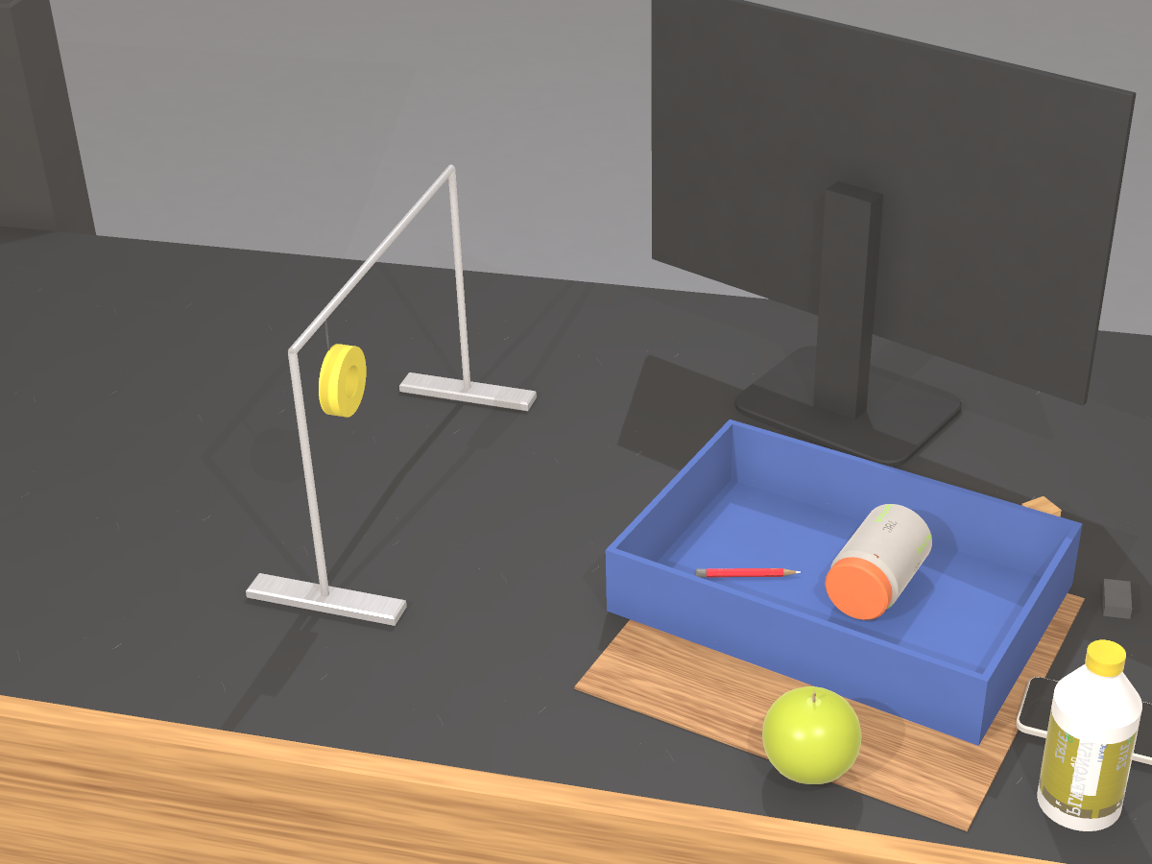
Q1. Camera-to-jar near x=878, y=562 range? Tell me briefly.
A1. Its depth is about 1.65 meters.

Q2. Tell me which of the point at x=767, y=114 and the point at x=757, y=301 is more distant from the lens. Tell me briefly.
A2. The more distant is the point at x=757, y=301.

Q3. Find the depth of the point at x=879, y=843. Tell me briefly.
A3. I'd estimate 1.12 meters.

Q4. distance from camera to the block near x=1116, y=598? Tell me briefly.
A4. Depth: 1.69 meters.

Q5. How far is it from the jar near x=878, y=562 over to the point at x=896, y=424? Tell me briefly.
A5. It's about 0.34 meters.

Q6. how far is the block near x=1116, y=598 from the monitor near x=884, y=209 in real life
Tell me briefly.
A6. About 0.47 meters.

